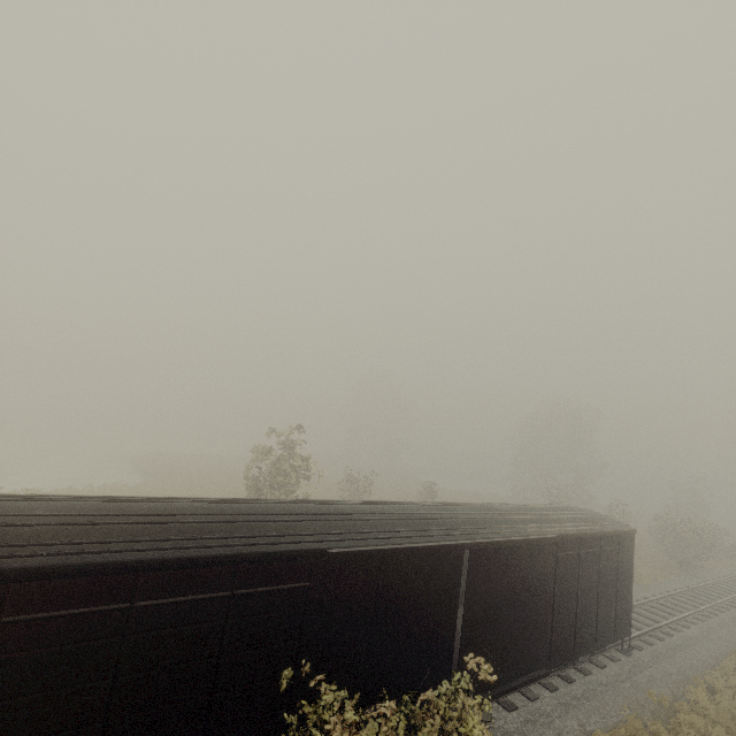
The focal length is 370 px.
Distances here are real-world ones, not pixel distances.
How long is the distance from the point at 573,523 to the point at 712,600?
1874cm

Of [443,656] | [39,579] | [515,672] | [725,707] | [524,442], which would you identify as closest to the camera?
[39,579]

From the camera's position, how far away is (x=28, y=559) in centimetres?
452

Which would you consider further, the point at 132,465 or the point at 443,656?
the point at 132,465

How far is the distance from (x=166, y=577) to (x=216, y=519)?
1.44m

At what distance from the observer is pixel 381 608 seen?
7.20 metres

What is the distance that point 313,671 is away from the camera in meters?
6.39

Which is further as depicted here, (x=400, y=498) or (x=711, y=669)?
(x=400, y=498)

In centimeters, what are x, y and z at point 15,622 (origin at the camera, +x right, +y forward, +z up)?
(-414, 432, -299)

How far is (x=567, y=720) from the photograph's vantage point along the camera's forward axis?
33.7 feet

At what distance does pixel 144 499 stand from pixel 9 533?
231cm

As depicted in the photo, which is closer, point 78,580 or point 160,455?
point 78,580

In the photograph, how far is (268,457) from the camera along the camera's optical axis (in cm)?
1845

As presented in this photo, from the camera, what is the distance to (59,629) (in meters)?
4.56

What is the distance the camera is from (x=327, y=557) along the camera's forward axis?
6566 mm

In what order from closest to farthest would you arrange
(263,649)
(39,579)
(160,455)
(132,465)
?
(39,579), (263,649), (132,465), (160,455)

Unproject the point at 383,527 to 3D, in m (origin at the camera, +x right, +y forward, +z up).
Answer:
(0.34, 8.08, -3.50)

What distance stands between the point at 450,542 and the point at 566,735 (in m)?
6.88
